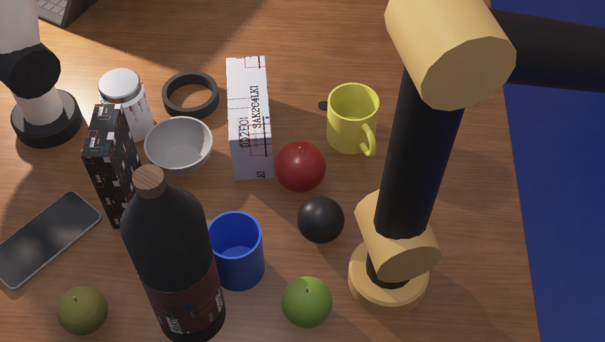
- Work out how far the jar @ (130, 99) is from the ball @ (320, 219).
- About 33.8 centimeters.
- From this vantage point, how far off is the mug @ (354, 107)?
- About 105.6 centimeters.
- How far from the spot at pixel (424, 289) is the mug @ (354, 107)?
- About 33.1 centimeters.
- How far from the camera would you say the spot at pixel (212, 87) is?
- About 109.9 centimeters.
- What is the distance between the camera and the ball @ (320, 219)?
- About 88.9 centimeters.
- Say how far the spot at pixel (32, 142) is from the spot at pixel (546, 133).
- About 142.8 centimeters.
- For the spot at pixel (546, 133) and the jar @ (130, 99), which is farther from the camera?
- The spot at pixel (546, 133).
